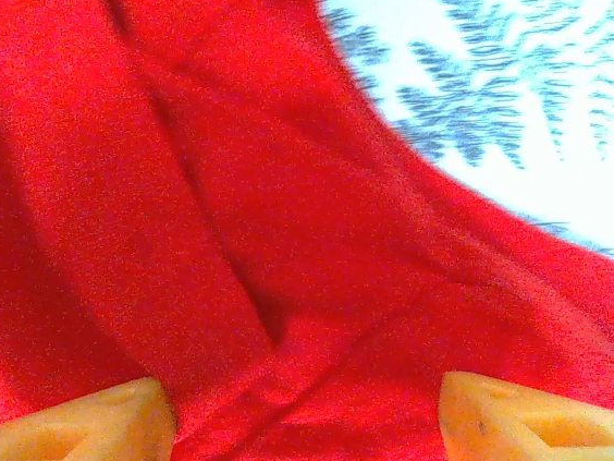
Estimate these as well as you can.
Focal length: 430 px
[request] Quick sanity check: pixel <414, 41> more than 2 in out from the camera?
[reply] Yes.
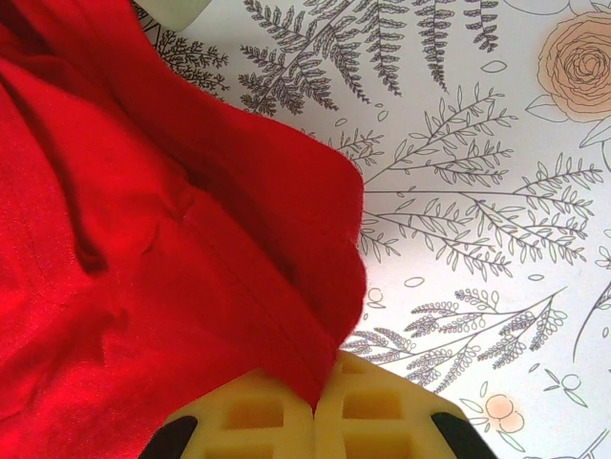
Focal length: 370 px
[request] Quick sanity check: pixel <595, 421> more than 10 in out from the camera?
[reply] No.
